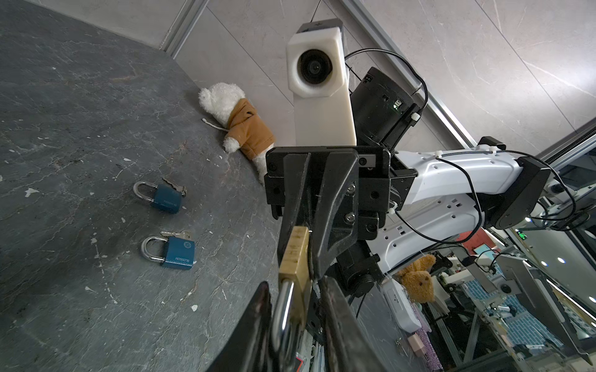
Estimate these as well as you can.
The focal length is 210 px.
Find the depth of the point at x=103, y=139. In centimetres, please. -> Looks like 30.6cm.
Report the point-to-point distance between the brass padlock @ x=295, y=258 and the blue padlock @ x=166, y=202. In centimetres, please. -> ~28.8cm
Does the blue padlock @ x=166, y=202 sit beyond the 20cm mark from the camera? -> Yes.
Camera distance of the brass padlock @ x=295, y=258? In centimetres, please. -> I'd estimate 8.9cm.
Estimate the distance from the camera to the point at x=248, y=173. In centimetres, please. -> 56.0cm from the camera.
